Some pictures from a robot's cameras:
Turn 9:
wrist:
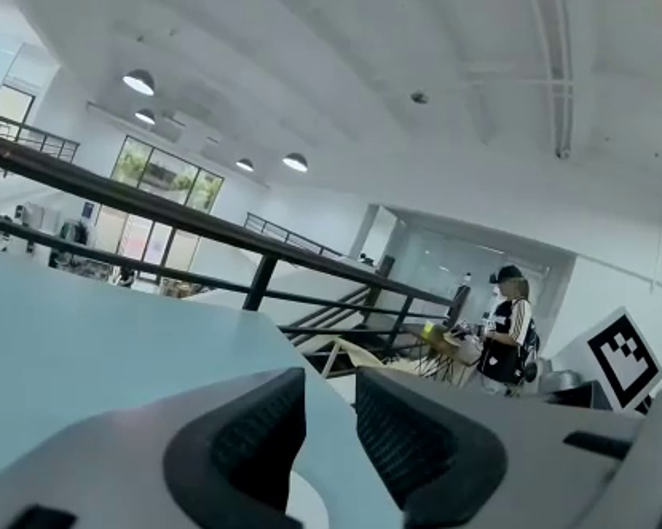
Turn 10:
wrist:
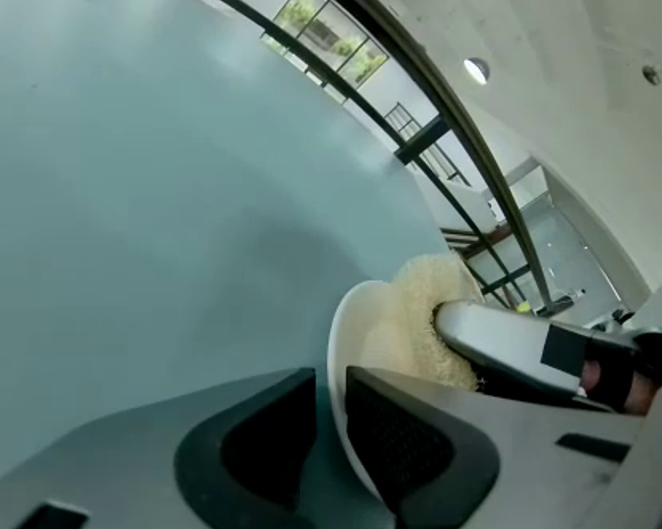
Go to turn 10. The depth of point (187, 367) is 0.08 m.
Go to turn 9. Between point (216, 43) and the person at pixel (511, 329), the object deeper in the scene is point (216, 43).
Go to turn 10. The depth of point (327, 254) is 0.19 m.
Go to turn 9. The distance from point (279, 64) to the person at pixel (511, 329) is 4.86 m.
